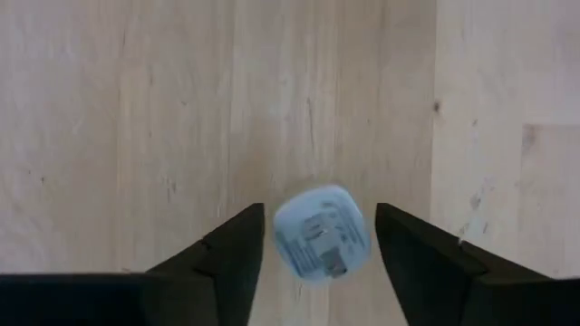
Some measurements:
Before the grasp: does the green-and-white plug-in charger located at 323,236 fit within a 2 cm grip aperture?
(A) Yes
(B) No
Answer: (B) No
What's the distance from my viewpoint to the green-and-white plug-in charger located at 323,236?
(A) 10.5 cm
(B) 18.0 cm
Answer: (A) 10.5 cm
